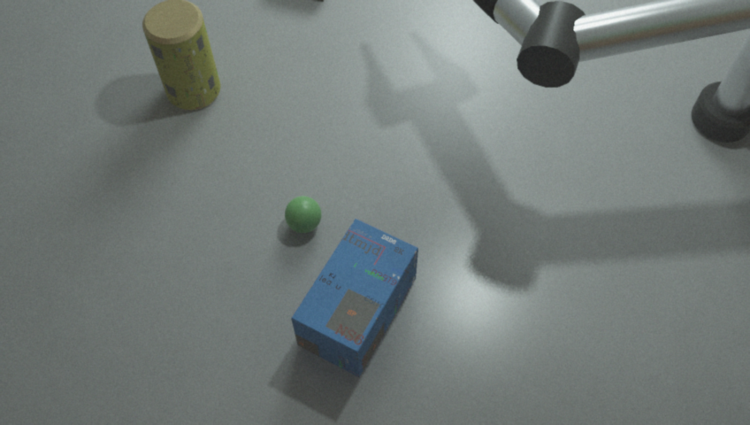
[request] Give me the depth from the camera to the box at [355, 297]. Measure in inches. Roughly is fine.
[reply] 30
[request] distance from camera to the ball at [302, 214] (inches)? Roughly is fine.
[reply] 33
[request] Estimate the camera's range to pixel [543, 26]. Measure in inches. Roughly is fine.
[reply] 28
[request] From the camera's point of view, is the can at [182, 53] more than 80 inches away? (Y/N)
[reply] N
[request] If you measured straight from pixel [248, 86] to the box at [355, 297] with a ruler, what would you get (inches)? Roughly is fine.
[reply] 14
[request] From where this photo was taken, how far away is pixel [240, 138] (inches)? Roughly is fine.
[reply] 37
